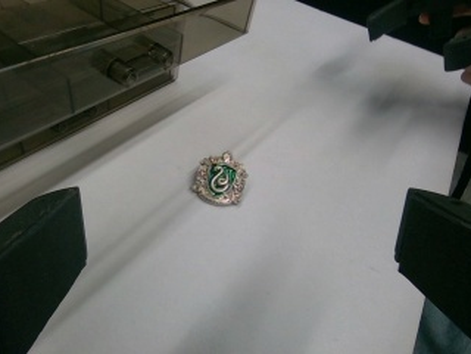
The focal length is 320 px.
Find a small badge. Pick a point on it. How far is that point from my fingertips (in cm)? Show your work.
Where the fingertips would meet: pixel (239, 198), depth: about 11.4 cm
Small badge: pixel (221, 174), depth: about 21.6 cm
Forward = object depth - fingertip depth = 21.6 - 11.4 = 10.2 cm
Right of the fingertips: about -0.3 cm
Down from the fingertips: about -0.9 cm
Distance = sqrt(forward^2 + right^2 + down^2) = sqrt(10.2^2 + (-0.3)^2 + (-0.9)^2) = 10.2 cm
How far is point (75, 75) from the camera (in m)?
0.129
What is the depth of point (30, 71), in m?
0.112
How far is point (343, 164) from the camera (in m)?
0.265
